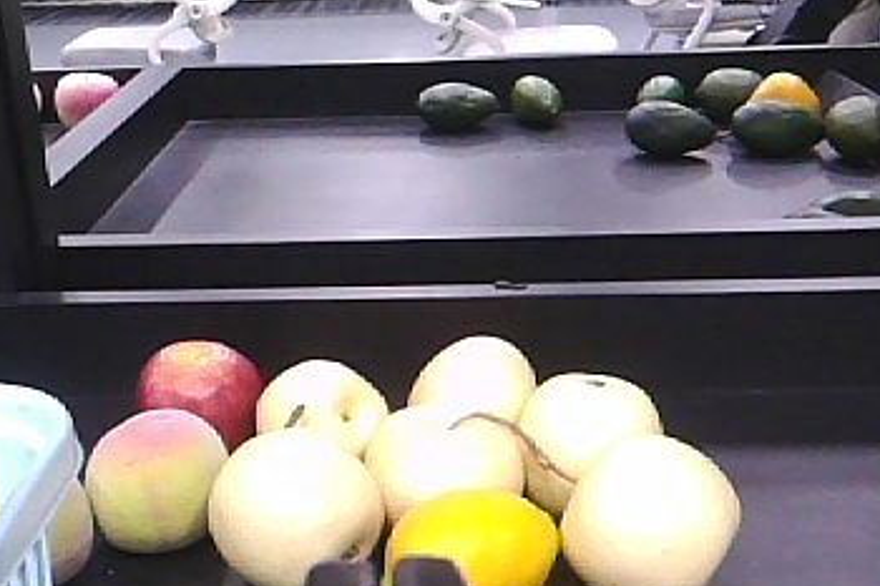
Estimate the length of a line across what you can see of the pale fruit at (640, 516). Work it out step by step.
Actual size ~ 7.2 cm
Edges: (580, 486), (723, 558)
Size in the image = sqrt((723 - 580)**2 + (558 - 486)**2) = 160 px
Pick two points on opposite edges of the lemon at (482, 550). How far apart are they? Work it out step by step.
Actual size ~ 7.5 cm
Edges: (396, 524), (550, 572)
Size in the image = sqrt((550 - 396)**2 + (572 - 524)**2) = 161 px
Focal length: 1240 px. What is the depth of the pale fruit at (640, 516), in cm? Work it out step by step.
Distance = focal length * actual size / size in the image = 1240 * 7.2 / 160 = 55.8 cm
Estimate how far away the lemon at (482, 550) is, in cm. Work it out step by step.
Distance = focal length * actual size / size in the image = 1240 * 7.5 / 161 = 57.8 cm
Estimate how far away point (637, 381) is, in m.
0.819
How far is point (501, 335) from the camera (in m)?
0.813
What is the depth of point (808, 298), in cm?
78.5
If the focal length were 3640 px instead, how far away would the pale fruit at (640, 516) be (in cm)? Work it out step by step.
Distance = focal length * actual size / size in the image = 3640 * 7.2 / 160 = 163.8 cm
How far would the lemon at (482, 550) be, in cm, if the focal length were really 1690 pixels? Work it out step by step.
Distance = focal length * actual size / size in the image = 1690 * 7.5 / 161 = 78.7 cm
